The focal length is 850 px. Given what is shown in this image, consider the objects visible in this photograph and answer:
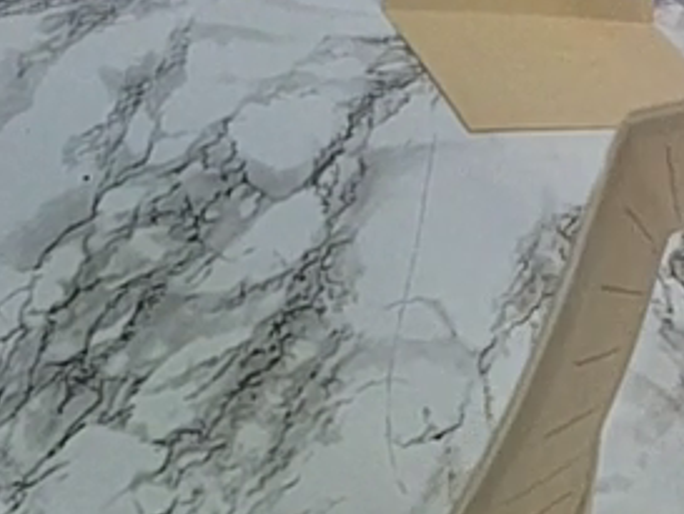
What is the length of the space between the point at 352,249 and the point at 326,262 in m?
0.014

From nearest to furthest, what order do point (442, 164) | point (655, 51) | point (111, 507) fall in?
1. point (111, 507)
2. point (442, 164)
3. point (655, 51)

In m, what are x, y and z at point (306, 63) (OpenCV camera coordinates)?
(-0.017, -0.099, 0.426)

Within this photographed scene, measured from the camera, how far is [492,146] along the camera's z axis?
0.416 metres

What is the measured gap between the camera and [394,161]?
389 millimetres

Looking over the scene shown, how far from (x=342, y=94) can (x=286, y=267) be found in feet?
0.400

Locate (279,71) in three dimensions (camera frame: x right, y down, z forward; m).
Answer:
(-0.030, -0.093, 0.417)

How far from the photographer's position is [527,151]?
1.382ft

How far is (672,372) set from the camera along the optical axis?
0.343 m

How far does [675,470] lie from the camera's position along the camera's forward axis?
0.308 metres

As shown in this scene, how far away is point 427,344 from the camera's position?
0.320 metres

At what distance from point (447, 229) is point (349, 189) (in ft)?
0.150

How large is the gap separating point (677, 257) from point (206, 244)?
0.749ft

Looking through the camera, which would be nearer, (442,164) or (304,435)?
(304,435)

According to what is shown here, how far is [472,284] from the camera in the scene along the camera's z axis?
0.347 m

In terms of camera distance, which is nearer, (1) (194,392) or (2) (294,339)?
(1) (194,392)

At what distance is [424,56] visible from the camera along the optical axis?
0.457m

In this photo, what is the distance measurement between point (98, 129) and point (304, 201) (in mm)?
96

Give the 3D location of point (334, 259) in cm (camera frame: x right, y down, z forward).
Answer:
(-0.3, 0.1, 33.8)

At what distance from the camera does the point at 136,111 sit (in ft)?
1.223

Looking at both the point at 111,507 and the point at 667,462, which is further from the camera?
the point at 667,462

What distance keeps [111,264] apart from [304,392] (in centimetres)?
8.8

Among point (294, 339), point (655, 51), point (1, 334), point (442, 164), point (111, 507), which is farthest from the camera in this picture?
point (655, 51)
